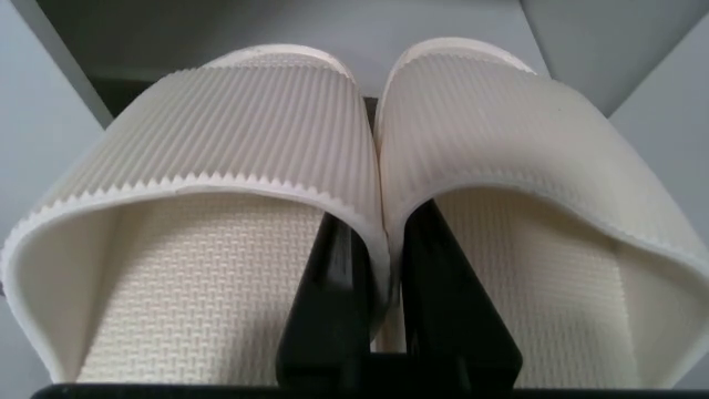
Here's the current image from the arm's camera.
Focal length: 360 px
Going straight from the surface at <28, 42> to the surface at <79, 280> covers 10.0 centimetres.
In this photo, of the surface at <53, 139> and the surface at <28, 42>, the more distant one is the surface at <53, 139>.
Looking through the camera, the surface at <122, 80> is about 24.8 centimetres away.
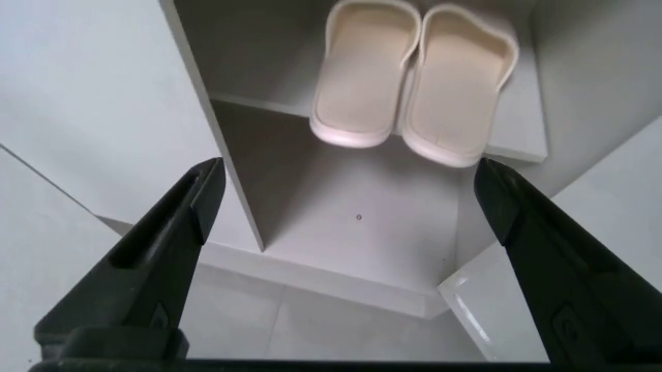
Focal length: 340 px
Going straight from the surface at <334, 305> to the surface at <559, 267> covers 54.5 centimetres.
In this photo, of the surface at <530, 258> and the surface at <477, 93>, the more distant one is the surface at <477, 93>.
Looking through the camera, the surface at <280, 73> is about 33.5 centimetres away.
